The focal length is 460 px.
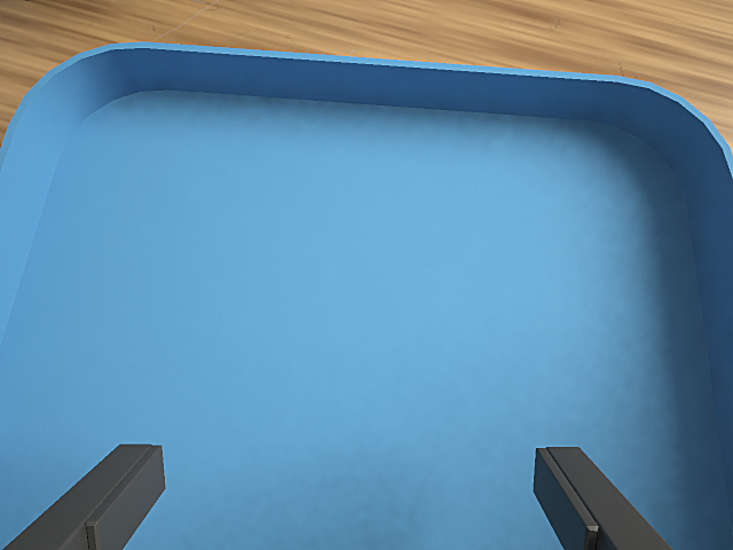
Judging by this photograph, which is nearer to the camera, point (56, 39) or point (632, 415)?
point (632, 415)

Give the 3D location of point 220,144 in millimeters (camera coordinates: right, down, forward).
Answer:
(-52, -46, 163)

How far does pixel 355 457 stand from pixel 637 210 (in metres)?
0.124

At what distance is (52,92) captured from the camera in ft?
0.489

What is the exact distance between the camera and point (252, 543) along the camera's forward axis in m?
0.126

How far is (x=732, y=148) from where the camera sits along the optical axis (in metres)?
0.168

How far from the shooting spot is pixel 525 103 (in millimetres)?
161

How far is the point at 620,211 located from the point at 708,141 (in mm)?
32

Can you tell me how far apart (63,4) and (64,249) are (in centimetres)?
10.8

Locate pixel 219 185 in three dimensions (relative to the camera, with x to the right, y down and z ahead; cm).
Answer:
(-5.1, -3.1, 15.8)

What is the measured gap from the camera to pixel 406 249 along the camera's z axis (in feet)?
0.499

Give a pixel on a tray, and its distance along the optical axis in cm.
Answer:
[363, 297], 14.7 cm

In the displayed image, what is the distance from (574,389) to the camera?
140mm

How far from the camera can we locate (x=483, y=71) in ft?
0.488

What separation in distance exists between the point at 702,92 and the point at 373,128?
0.417 feet

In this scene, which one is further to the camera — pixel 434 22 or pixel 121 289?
pixel 434 22

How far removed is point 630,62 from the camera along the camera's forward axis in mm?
179

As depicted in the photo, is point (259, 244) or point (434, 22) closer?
point (259, 244)
